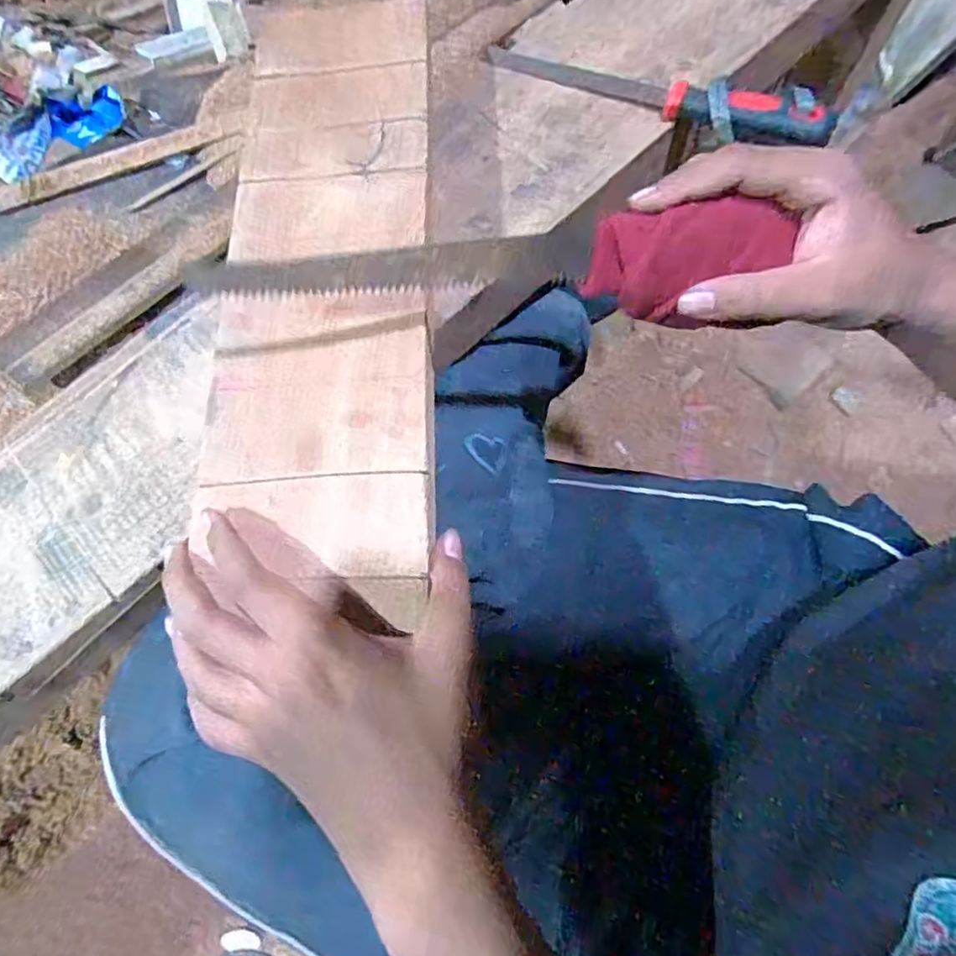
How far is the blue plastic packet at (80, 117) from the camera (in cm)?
96.8
